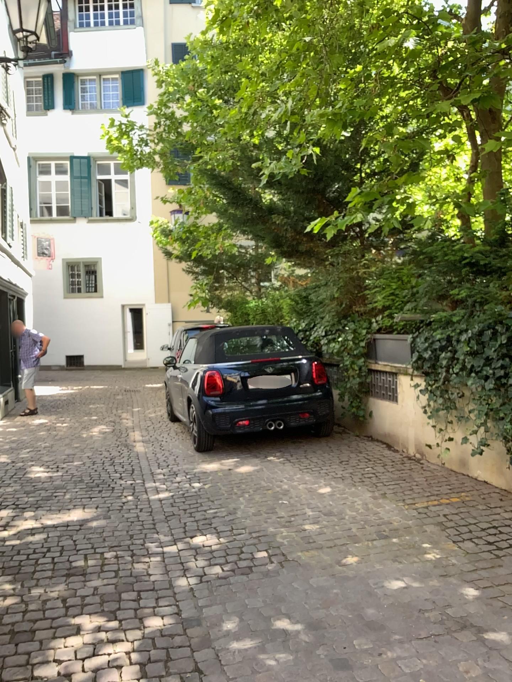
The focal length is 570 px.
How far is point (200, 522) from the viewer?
13.5 feet

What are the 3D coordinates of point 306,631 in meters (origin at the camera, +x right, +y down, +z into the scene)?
(0.23, 1.34, 2.60)

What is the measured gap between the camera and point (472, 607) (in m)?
2.73

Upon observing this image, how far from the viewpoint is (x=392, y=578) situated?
3.09 m

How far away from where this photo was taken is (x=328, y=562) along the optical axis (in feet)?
11.0

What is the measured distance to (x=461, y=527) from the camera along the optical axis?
378 cm

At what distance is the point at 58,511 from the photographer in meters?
4.41

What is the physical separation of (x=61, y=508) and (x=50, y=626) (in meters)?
1.86

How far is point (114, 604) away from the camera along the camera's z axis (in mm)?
2900

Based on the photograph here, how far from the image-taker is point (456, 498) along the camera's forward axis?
14.3 ft

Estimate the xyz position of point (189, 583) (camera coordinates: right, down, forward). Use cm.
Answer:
(-37, 135, 314)

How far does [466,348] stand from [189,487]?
8.53 feet

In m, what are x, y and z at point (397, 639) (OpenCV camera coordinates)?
(0.62, 1.32, 2.50)

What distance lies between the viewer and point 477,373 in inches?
179
